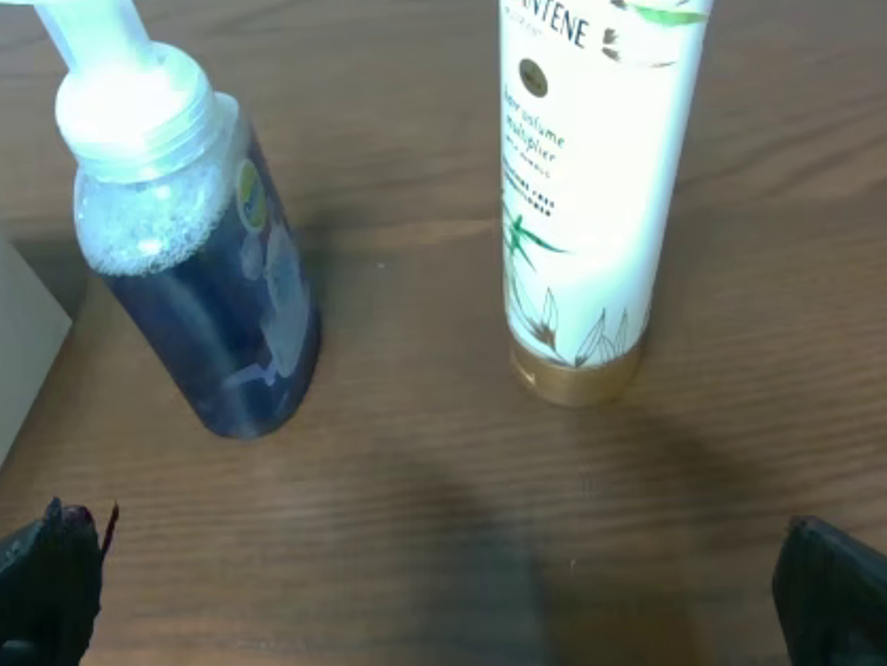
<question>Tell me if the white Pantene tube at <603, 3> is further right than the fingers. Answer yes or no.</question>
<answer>Yes</answer>
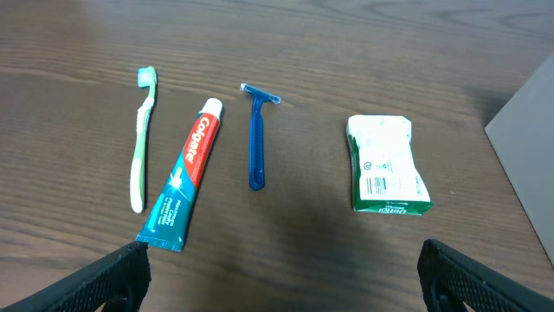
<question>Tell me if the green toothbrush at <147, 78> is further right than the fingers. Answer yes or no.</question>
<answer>No</answer>
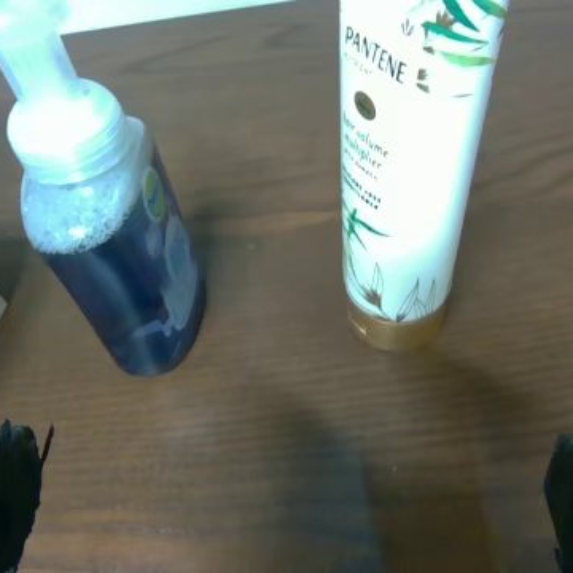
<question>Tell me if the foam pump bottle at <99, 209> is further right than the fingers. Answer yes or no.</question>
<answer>No</answer>
